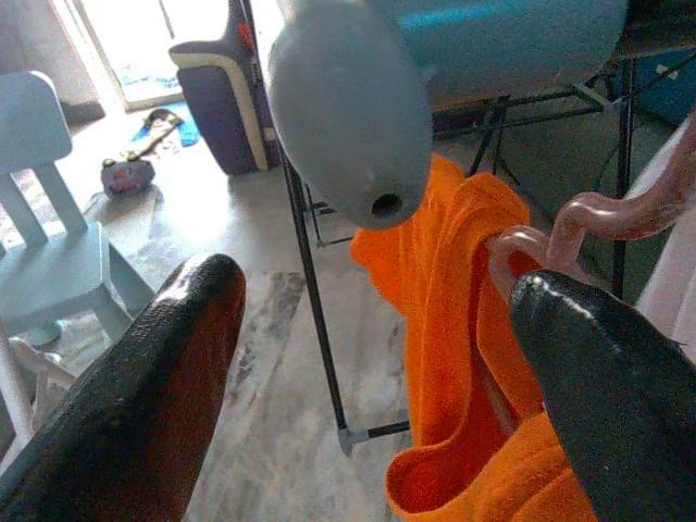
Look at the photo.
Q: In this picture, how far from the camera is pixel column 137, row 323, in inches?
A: 2.8
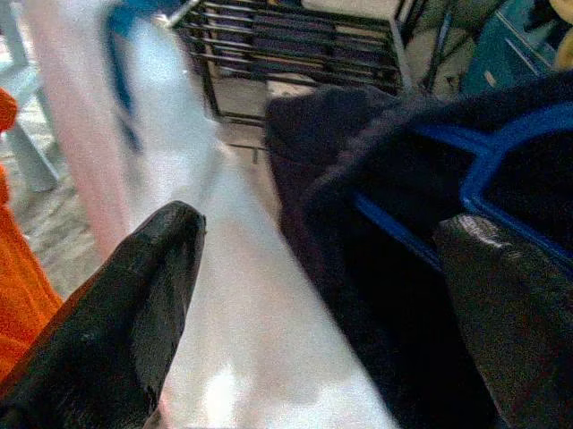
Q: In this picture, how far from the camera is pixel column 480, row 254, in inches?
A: 3.0
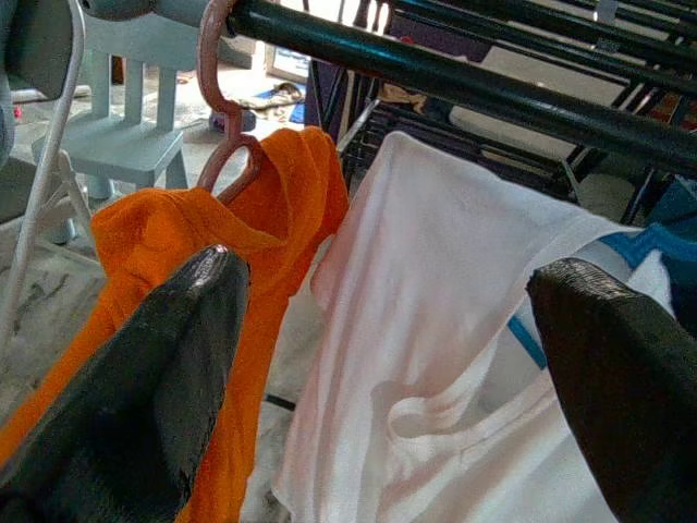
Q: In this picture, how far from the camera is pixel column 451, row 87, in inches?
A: 8.4
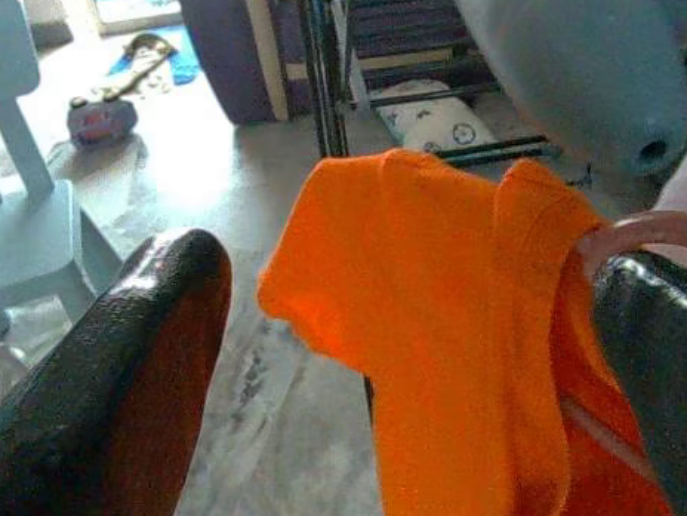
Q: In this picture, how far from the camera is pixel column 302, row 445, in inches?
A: 36.1
